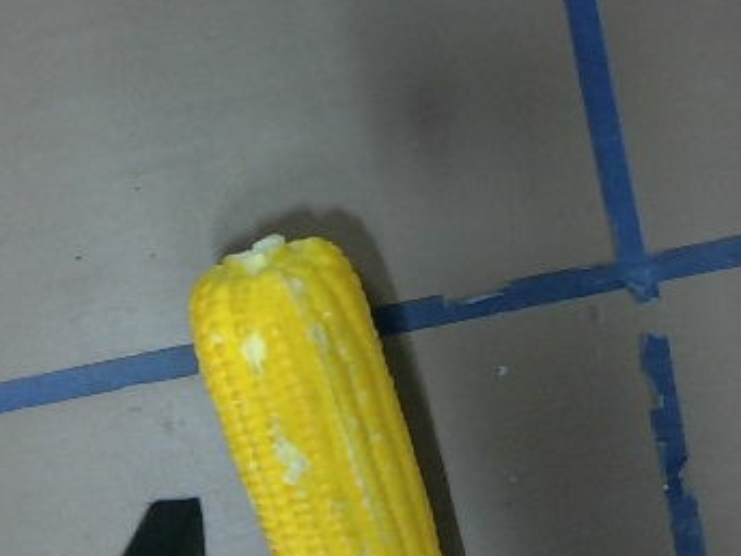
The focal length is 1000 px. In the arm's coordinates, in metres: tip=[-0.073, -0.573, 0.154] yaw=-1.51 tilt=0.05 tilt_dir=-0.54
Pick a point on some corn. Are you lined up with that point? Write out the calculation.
Corn: pixel (291, 360)
Where the gripper would land: (453, 303)
Error right in the picture ~ -0.046 m
Error up in the picture ~ -0.004 m
Picture right, in the arm's axes = (cos(yaw), sin(yaw)) = (cos(-1.51), sin(-1.51)) = (0.061, -0.998)
Picture up, in the arm's axes = (-sin(yaw), cos(yaw)) = (0.998, 0.061)
Move = error right * picture right + error up * picture up = -0.046 * (0.061, -0.998) + (-0.004) * (0.998, 0.061) = (-0.007, 0.046) m
Target = tip + move = (-0.073, -0.573) + (-0.007, 0.046) = (-0.080, -0.527) m
Distance to move = sqrt((-0.007)**2 + 0.046**2) = 0.047 m
Lined up (within 0.02 m)? 0.047 >= 0.02, so no
